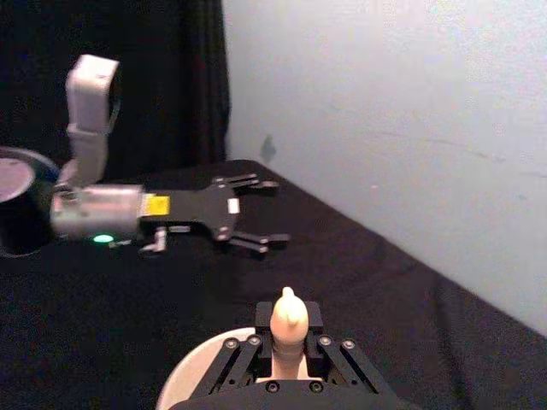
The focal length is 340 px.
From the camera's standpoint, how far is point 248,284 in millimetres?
442

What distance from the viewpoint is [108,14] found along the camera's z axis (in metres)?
0.76

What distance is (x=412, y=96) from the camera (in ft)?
1.51

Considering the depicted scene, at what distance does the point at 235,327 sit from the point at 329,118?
0.40 metres

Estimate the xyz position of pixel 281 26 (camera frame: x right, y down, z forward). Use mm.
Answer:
(20, -353, 662)

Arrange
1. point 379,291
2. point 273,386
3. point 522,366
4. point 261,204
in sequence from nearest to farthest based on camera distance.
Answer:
point 273,386 < point 522,366 < point 379,291 < point 261,204

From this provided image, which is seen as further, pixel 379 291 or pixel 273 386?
pixel 379 291

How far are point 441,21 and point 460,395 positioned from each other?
1.349ft

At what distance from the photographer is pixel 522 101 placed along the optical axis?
35.2cm

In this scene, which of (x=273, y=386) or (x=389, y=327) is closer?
(x=273, y=386)

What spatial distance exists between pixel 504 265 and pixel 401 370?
19.4 cm

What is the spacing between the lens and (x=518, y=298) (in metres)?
0.40

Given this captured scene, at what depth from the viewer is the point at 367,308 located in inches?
16.02

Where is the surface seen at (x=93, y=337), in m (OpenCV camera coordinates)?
(-0.186, 0.139, 0.348)

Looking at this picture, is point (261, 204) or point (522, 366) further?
point (261, 204)

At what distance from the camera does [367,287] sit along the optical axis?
441mm

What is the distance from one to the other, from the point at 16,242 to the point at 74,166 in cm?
9.3

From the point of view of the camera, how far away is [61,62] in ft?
2.48

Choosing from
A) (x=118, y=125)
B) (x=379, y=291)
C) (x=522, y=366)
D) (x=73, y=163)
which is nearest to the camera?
(x=73, y=163)

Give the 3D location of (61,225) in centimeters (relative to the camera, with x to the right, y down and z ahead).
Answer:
(-19.2, 1.8, 30.5)

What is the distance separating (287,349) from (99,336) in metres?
0.29

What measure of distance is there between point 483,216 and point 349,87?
284mm

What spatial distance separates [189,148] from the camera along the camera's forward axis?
3.234 feet
